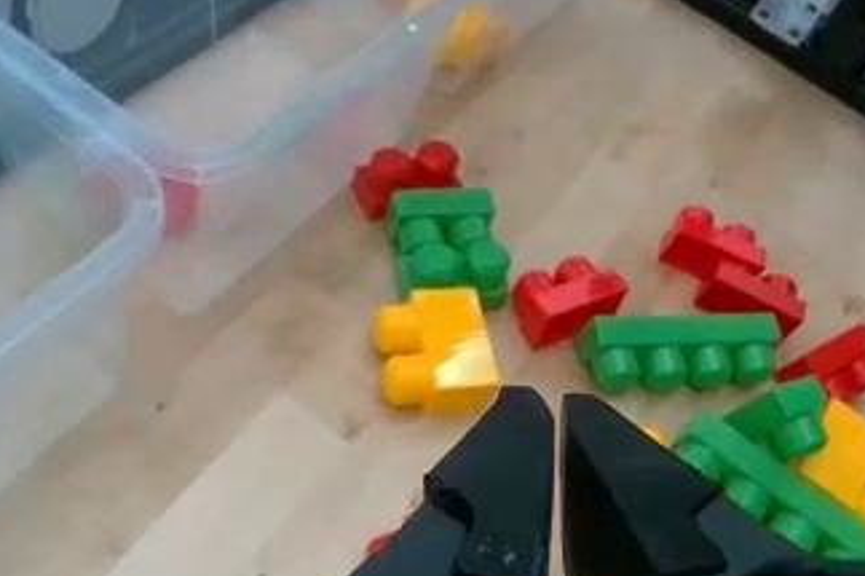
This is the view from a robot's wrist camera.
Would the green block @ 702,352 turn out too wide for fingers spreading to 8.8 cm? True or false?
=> False.
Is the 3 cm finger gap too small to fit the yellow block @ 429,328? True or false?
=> True.
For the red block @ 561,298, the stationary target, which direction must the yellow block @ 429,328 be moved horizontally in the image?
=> right
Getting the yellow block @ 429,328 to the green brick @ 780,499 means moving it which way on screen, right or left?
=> right
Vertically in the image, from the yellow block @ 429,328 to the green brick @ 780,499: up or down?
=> down
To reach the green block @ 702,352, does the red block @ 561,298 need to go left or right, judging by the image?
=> right
